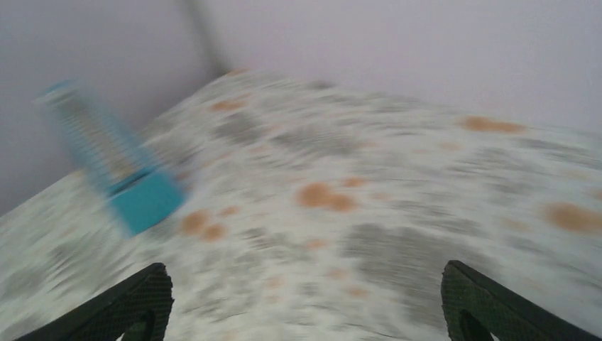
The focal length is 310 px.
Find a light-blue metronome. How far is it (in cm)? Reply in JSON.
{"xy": [140, 188], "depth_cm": 40.8}
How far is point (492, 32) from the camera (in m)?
0.39
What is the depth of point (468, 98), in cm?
46.6
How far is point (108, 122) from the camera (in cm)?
37.7
